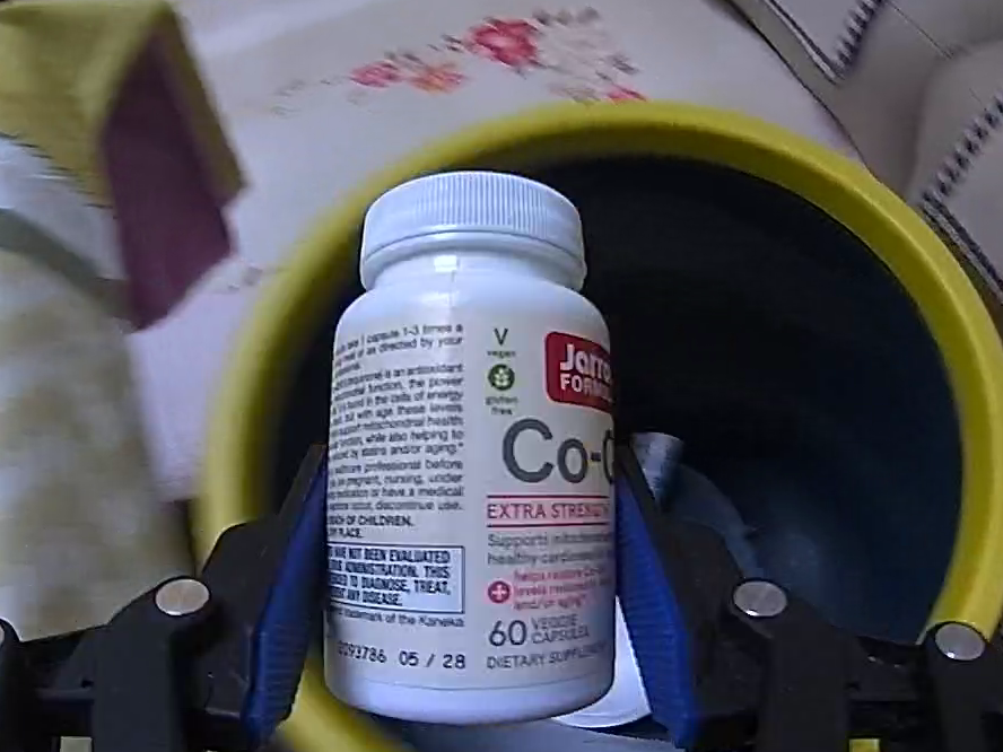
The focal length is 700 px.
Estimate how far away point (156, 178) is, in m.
0.457
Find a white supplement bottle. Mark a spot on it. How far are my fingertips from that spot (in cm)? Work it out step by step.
Where the fingertips would meet: at (474, 487), depth ≈ 12.9 cm
White supplement bottle: at (470, 461), depth ≈ 9.0 cm
Ahead = object depth - fingertip depth = 9.0 - 12.9 = -3.9 cm
Right of the fingertips ≈ -0.1 cm
Down from the fingertips ≈ -1.5 cm
Total distance = √(ahead² + right² + down²) = √((-3.9)² + (-0.1)² + (-1.5)²) = 4.2 cm
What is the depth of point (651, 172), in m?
0.237
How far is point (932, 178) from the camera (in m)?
0.577
